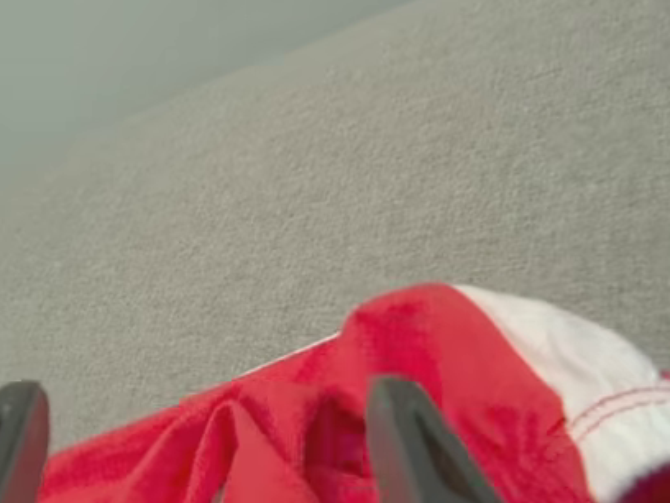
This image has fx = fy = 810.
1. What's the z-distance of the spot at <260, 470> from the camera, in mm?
It's 149 mm away.
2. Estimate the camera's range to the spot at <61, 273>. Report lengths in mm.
It's about 391 mm away.
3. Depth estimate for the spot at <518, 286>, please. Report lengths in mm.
It's roughly 241 mm from the lens.
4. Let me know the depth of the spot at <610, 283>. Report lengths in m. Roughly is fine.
Roughly 0.23 m.
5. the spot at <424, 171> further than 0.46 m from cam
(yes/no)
No.
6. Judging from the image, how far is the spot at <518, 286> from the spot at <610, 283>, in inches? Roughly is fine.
I get 1 in.
